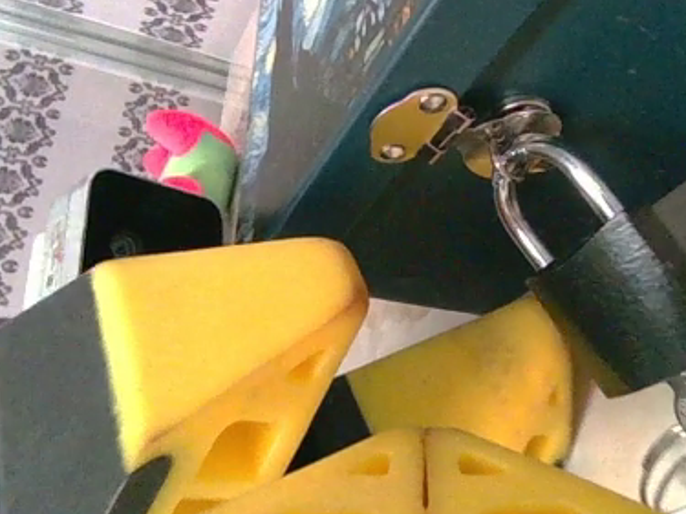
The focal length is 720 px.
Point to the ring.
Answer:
[677,474]

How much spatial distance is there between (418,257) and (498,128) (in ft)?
0.19

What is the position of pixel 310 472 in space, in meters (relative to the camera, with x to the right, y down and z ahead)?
(-0.003, 0.023, 0.080)

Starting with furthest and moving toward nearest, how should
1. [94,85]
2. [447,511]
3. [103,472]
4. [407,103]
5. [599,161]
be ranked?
[94,85]
[599,161]
[407,103]
[103,472]
[447,511]

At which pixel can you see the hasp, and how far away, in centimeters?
(418, 123), 12.6 centimeters

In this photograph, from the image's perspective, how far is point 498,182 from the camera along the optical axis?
0.14 metres

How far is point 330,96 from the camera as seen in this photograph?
0.14 m

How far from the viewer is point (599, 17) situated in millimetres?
106

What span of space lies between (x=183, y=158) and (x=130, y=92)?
295 mm

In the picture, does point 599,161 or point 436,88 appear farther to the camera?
point 599,161

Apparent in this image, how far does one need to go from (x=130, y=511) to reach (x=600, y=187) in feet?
0.28

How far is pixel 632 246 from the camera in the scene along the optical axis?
11.4 cm

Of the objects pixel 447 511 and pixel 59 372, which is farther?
pixel 59 372

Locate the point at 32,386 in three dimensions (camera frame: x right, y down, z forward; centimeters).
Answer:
(-4.8, 2.0, 11.9)

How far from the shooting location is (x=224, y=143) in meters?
0.63

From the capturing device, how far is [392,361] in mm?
178

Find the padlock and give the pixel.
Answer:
(637, 297)

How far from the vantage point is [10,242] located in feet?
2.52

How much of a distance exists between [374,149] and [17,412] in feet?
0.24

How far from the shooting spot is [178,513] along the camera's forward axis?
0.11 meters
